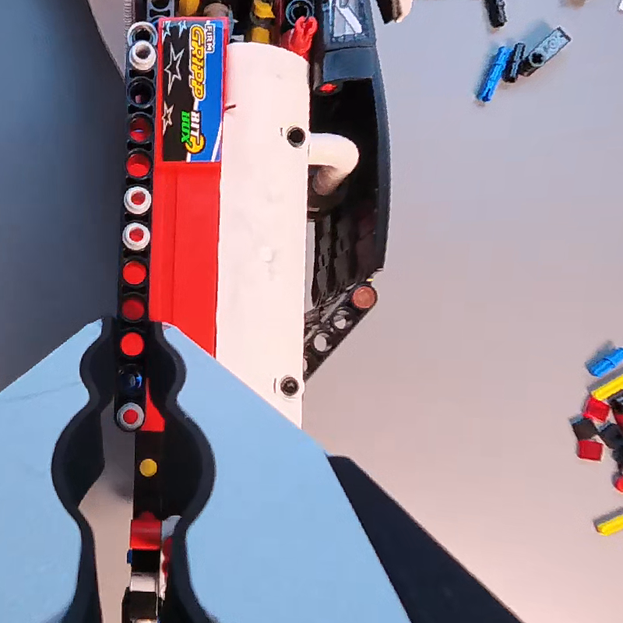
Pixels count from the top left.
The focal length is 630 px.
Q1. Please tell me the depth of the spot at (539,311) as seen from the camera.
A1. ~31.1 centimeters

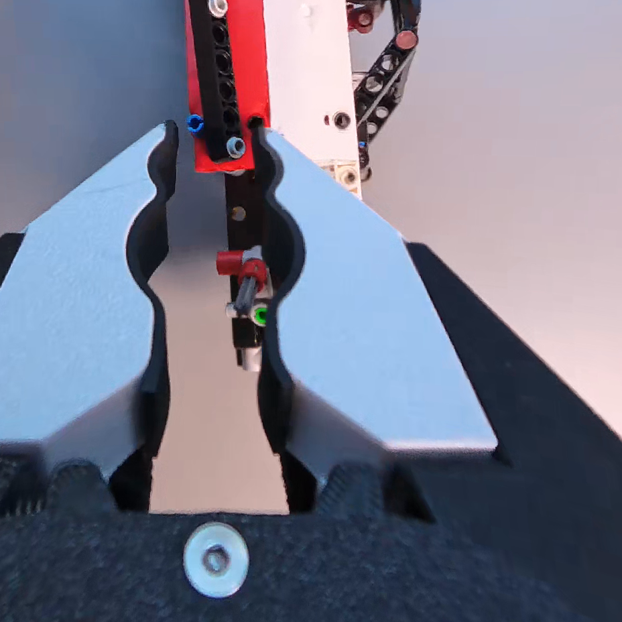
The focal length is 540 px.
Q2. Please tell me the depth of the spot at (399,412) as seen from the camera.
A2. ~7.4 centimeters

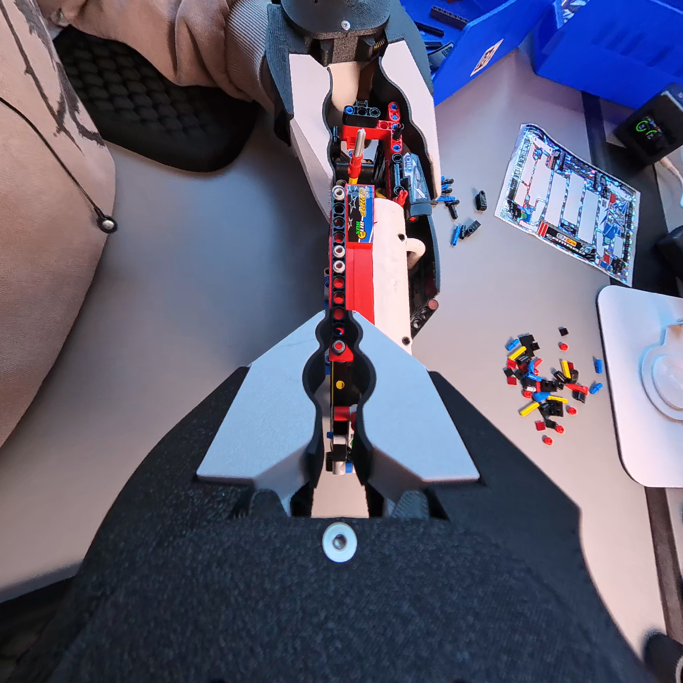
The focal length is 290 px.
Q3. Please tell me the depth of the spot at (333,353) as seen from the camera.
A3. ~14.3 centimeters

